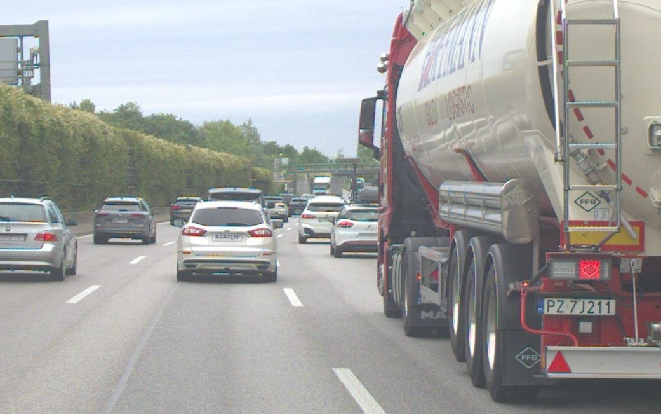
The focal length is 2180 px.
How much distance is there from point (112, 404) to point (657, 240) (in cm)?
440

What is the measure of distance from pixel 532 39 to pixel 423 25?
1181 cm

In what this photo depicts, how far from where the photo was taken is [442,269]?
74.8 feet

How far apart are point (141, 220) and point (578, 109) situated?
52.4m

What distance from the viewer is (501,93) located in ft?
55.7

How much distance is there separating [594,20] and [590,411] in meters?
2.33

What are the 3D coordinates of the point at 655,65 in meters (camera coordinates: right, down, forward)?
(1.94, -0.84, 13.08)

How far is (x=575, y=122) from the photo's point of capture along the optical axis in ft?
44.5

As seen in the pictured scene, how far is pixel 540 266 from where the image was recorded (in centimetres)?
1506

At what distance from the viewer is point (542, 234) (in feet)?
47.8

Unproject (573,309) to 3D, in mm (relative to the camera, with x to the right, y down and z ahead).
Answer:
(1450, 608, 13053)

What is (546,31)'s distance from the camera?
14.4 m

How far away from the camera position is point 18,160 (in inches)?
2394

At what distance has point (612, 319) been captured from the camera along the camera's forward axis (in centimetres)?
1343

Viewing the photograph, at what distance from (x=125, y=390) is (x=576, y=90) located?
5182 millimetres

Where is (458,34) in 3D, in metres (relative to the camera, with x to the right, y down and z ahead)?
(1.29, -1.73, 21.98)

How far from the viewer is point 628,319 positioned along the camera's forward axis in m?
13.4

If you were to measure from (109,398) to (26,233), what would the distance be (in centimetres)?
2014
